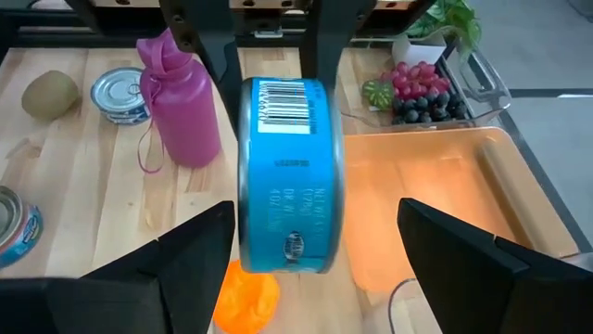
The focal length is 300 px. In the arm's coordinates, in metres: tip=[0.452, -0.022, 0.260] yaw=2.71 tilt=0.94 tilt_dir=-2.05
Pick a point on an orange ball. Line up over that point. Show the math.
Orange ball: pixel (250, 290)
Spot straight below the gripper: (323, 215)
Offset right in the picture ~ -0.039 m
Offset up in the picture ~ 0.012 m (as if seen from straight overhead; perspective puts the point's pixel below the landing spot)
Picture right, in the arm's axes = (cos(yaw), sin(yaw)) = (cos(2.71), sin(2.71)) = (-0.908, 0.418)
Picture up, in the arm's axes = (-sin(yaw), cos(yaw)) = (-0.418, -0.908)
Move = offset right * picture right + offset up * picture up = -0.039 * (-0.908, 0.418) + 0.012 * (-0.418, -0.908) = (0.030, -0.027) m
Target = tip + move = (0.452, -0.022) + (0.030, -0.027) = (0.482, -0.049) m
Length of the move = sqrt(0.030**2 + (-0.027)**2) = 0.040 m
Lined up before moving (within 0.02 m)? 0.040 >= 0.02, so no
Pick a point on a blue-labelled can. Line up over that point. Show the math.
Blue-labelled can: pixel (291, 148)
Spot straight below the gripper: (323, 215)
Offset right in the picture ~ -0.012 m
Offset up in the picture ~ 0.011 m
Picture right, in the arm's axes = (cos(yaw), sin(yaw)) = (cos(2.71), sin(2.71)) = (-0.908, 0.418)
Picture up, in the arm's axes = (-sin(yaw), cos(yaw)) = (-0.418, -0.908)
Move = offset right * picture right + offset up * picture up = -0.012 * (-0.908, 0.418) + 0.011 * (-0.418, -0.908) = (0.006, -0.015) m
Target = tip + move = (0.452, -0.022) + (0.006, -0.015) = (0.458, -0.037) m
Length of the move = sqrt(0.006**2 + (-0.015)**2) = 0.016 m
Lined up before moving (within 0.02 m)? 0.016 < 0.02, so yes
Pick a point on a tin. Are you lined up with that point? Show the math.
Tin: pixel (116, 96)
Spot straight below the gripper: (323, 215)
Offset right in the picture ~ -0.247 m
Offset up in the picture ~ 0.264 m
Picture right, in the arm's axes = (cos(yaw), sin(yaw)) = (cos(2.71), sin(2.71)) = (-0.908, 0.418)
Picture up, in the arm's axes = (-sin(yaw), cos(yaw)) = (-0.418, -0.908)
Move = offset right * picture right + offset up * picture up = -0.247 * (-0.908, 0.418) + 0.264 * (-0.418, -0.908) = (0.114, -0.343) m
Target = tip + move = (0.452, -0.022) + (0.114, -0.343) = (0.566, -0.365) m
Length of the move = sqrt(0.114**2 + (-0.343)**2) = 0.361 m
Lined up (within 0.02 m)? 0.361 >= 0.02, so no
